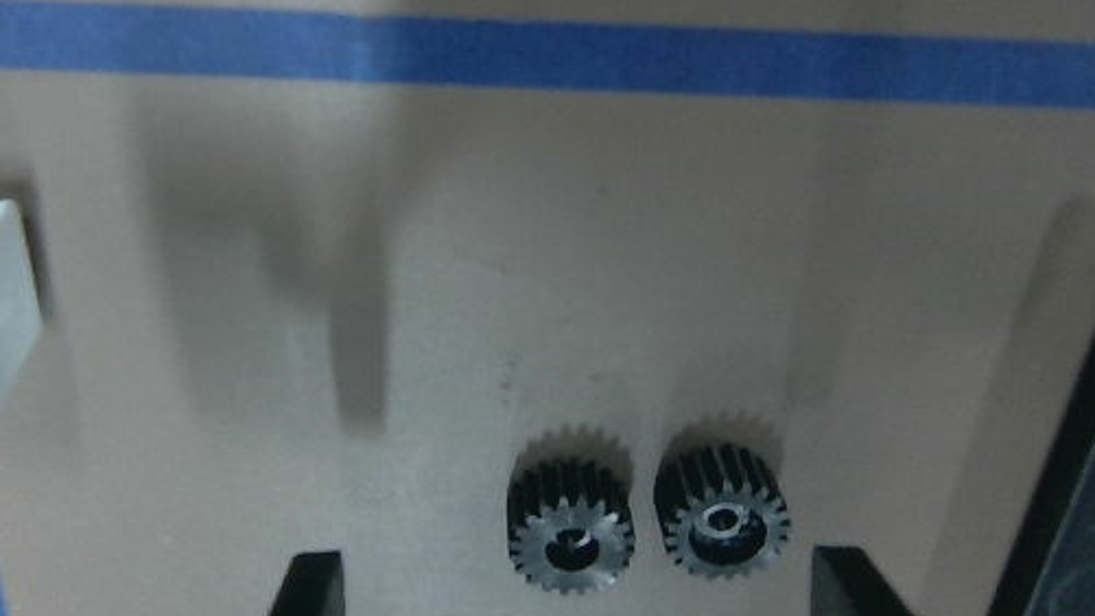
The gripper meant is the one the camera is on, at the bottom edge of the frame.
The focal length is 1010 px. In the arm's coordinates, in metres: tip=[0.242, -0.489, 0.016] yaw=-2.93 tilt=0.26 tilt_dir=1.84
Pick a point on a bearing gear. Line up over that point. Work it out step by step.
Bearing gear: pixel (569, 514)
Spot straight below the gripper: (567, 539)
Offset right in the image ≈ 0.000 m
Offset up in the image ≈ 0.005 m
Image right, in the arm's axes = (cos(yaw), sin(yaw)) = (cos(-2.93), sin(-2.93)) = (-0.978, -0.210)
Image up, in the arm's axes = (-sin(yaw), cos(yaw)) = (0.210, -0.978)
Move = offset right × image right + offset up × image up = 0.000 × (-0.978, -0.210) + 0.005 × (0.210, -0.978) = (0.001, -0.005) m
Goal = tip + move = (0.242, -0.489) + (0.001, -0.005) = (0.243, -0.494) m
Distance to move = √(0.001² + (-0.005)²) = 0.005 m
Lined up before the move (within 0.02 m)? 0.005 < 0.02, so yes
